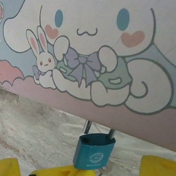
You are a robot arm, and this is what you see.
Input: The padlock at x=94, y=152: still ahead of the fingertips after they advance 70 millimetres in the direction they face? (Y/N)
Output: N
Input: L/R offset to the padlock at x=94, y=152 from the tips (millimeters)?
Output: right by 10
